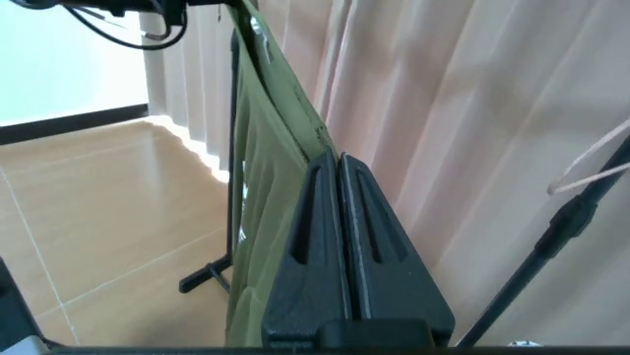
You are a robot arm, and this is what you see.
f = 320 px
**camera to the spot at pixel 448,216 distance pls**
Its depth is about 33.2 inches.

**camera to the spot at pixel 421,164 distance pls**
Its depth is about 33.6 inches.

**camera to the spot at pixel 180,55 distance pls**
Its depth is about 50.8 inches.

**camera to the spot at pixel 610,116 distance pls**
Its depth is about 22.4 inches.

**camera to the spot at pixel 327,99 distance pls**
Its depth is about 37.3 inches.

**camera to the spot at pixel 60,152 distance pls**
Its depth is about 58.9 inches.

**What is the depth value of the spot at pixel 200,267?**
The spot at pixel 200,267 sits about 43.9 inches away.

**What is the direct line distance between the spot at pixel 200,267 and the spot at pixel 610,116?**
Around 45.7 inches, point to point.

